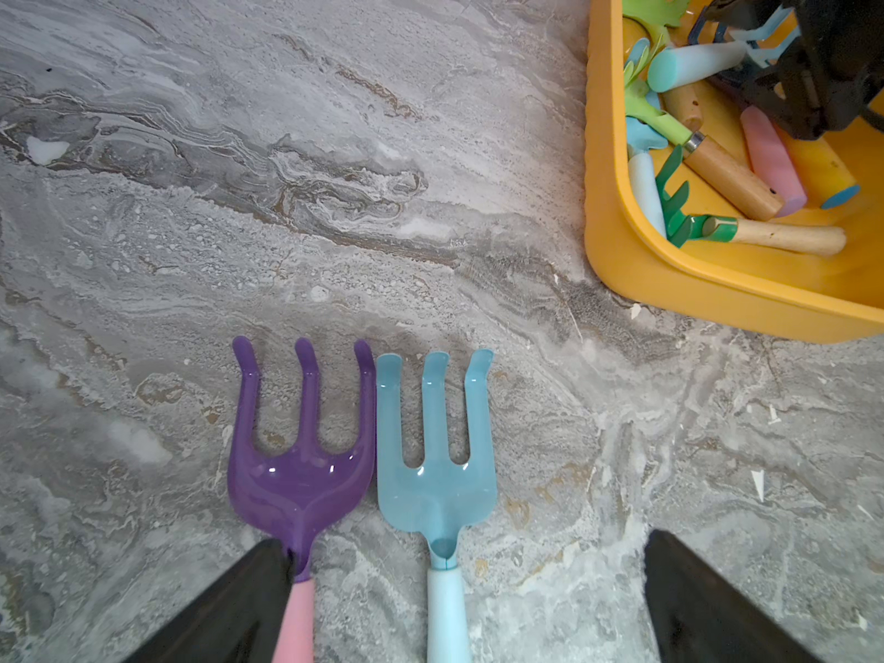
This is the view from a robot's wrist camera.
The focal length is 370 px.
how far left or right do the fingers have to go to be in line with the light blue rake seen at <437, 488>
Reply in plain English.
The left-right offset of the light blue rake seen at <437, 488> with respect to the end effector is 15 millimeters left.

how far left or right do the fingers have to go to be in line with the dark green rake seen at <676, 200>
Reply in plain English.
The left-right offset of the dark green rake seen at <676, 200> with respect to the end effector is 158 millimeters right.

how far left or right do the fingers have to go to be in line with the purple rake seen at <299, 488>
Reply in plain English.
The left-right offset of the purple rake seen at <299, 488> with respect to the end effector is 81 millimeters left.

Forward gap along the tool axis between gripper tips and the light blue rake seen at <437, 488>? Reply in plain English.
Counting only the direction the gripper points, the light blue rake seen at <437, 488> is ahead of the jaw tips by 80 millimeters.

